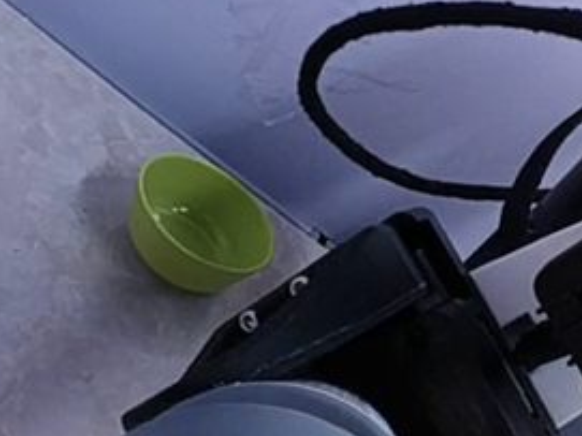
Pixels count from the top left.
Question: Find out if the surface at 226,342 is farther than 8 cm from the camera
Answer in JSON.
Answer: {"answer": true}

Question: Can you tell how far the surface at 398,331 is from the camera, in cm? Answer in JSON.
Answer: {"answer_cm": 19.1}

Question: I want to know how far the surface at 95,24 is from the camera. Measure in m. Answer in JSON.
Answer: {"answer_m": 0.744}

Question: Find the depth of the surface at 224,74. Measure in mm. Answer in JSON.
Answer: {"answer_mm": 741}

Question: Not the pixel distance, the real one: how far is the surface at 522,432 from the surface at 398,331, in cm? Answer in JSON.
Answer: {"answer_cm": 4.2}

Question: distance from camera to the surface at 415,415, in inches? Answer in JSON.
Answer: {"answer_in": 7.5}

